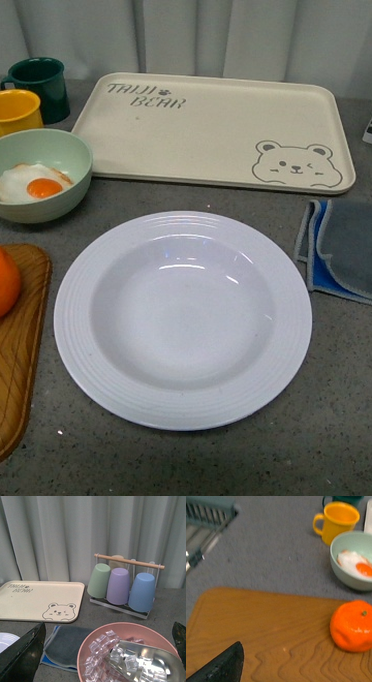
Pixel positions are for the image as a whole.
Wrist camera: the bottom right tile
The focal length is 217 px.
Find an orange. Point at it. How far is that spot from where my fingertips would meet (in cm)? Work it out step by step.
Where the fingertips would meet: at (333, 650), depth ≈ 10.2 cm
Orange: at (356, 625), depth ≈ 29.3 cm
Ahead = object depth − fingertip depth = 29.3 − 10.2 = 19.1 cm
Right of the fingertips ≈ 5.0 cm
Down from the fingertips ≈ 0.0 cm
Straight-line distance = √(ahead² + right² + down²) = √(19.1² + 5.0² + 0.0²) = 19.7 cm
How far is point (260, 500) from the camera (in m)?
0.577
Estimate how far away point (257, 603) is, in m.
0.361
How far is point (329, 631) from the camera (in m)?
0.349
